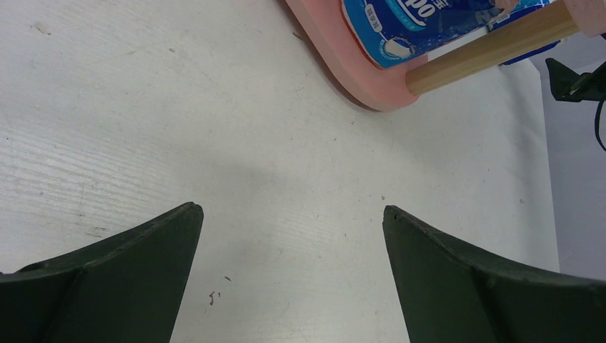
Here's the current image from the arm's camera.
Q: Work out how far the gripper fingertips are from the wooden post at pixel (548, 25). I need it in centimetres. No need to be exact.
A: 25 cm
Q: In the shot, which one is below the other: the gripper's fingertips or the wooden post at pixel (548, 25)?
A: the gripper's fingertips
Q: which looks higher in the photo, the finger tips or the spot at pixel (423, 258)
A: the finger tips
